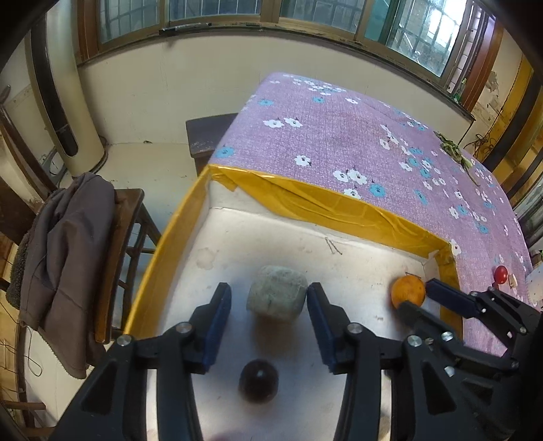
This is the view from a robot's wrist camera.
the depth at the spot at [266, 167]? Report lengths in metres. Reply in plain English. The distance between the lens and the spot at [266, 167] is 0.207 metres.
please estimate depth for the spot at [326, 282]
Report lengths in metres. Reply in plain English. The estimated depth of the spot at [326, 282] from the camera is 0.149 metres.
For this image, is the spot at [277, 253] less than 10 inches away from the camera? yes
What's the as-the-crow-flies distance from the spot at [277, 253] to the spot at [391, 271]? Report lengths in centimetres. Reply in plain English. The actual distance between the spot at [277, 253] and the spot at [391, 271] is close to 10.7 centimetres.
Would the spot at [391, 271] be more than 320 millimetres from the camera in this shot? no
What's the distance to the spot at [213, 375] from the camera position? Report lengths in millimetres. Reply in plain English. The range from the camera to the spot at [213, 375] is 104 millimetres.
